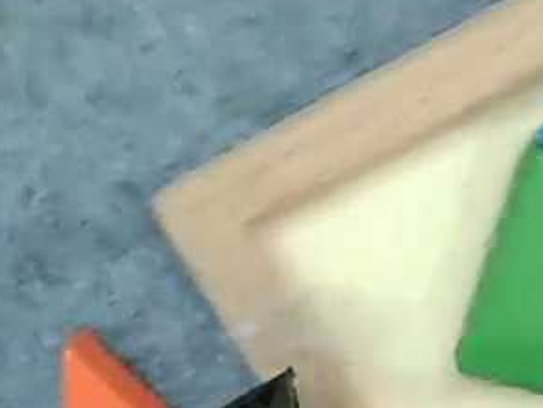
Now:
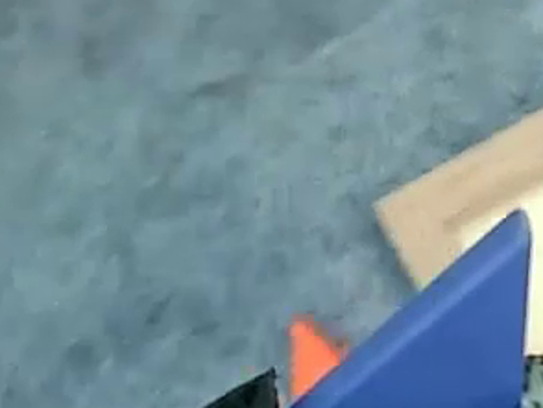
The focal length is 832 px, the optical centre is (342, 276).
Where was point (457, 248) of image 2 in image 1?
[262, 255]
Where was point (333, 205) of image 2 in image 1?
[103, 194]
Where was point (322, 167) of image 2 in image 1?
[86, 140]
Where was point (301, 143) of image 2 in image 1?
[55, 106]
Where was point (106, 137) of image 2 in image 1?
out of view
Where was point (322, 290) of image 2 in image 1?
[99, 300]
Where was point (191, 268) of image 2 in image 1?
out of view
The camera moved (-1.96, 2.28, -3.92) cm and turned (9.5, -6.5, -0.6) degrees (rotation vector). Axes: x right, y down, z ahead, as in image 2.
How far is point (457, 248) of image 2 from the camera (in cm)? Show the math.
In image 1: (262, 255)
Lens distortion: small
Corrected for the turn = (262, 255) rotated by (-9.5, 6.5, 0.6) degrees = (356, 393)
Disparity in y = 393 − 248 = 145 px
Pixels from centre = 393 − 276 = 117 px
Depth = (focal length × move down − pixels from centre × move ahead) / disparity = (832 × 2.28 − 117 × (-3.92)) / 145 = (1896.96 − (-458.64)) / 145 = 2355.6 / 145 = 16.2 cm
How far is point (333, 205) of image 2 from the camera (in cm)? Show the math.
In image 1: (103, 194)
Lens distortion: small
Corrected for the turn = (103, 194) rotated by (-9.5, 6.5, 0.6) degrees = (203, 331)
Disparity in x = 203 − 333 = -130 px
Pixels from centre = 203 − 342 = -139 px
Depth = (focal length × move right − pixels from centre × move ahead) / disparity = (832 × (-1.96) − (-139) × (-3.92)) / (-130) = (-1630.72 − 544.88) / (-130) = -2175.6 / (-130) = 16.7 cm
